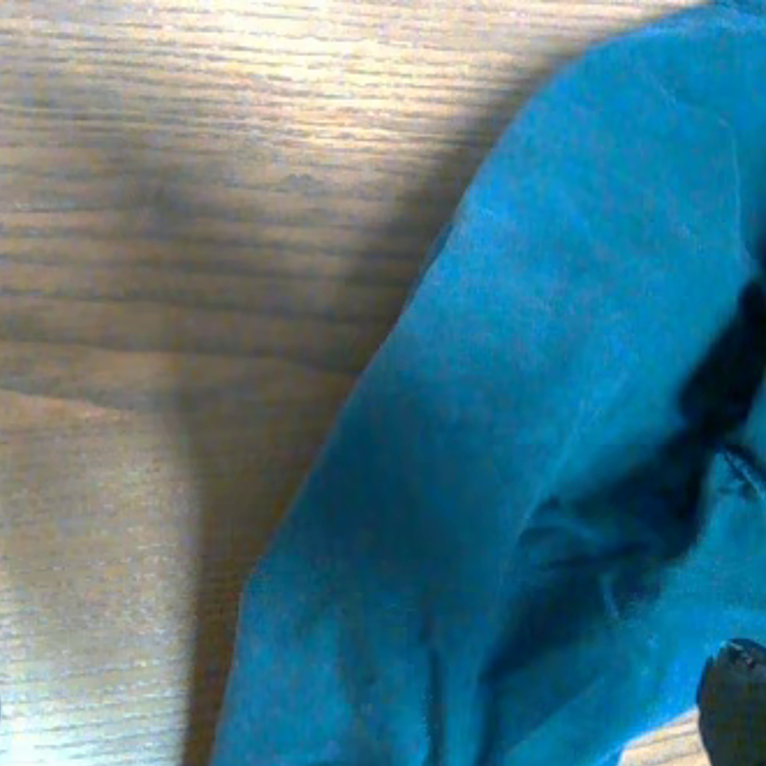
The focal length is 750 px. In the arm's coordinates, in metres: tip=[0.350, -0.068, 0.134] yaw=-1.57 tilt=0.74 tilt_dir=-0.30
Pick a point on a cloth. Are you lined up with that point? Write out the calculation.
Cloth: at (639, 276)
Going straight down, the gripper lands at: (250, 646)
Gap right in the picture ≈ 0.106 m
Gap up in the picture ≈ 0.102 m
Picture right, in the arm's axes = (cos(yaw), sin(yaw)) = (cos(-1.57), sin(-1.57)) = (0.001, -1.000)
Picture up, in the arm's axes = (-sin(yaw), cos(yaw)) = (1.000, 0.001)
Move = gap right * picture right + gap up * picture up = 0.106 * (0.001, -1.000) + 0.102 * (1.000, 0.001) = (0.102, -0.106) m
Goal = tip + move = (0.350, -0.068) + (0.102, -0.106) = (0.452, -0.174) m
Distance to move = sqrt(0.102^2 + (-0.106)^2) = 0.147 m
Lined up (within 0.02 m)? 0.147 >= 0.02, so no
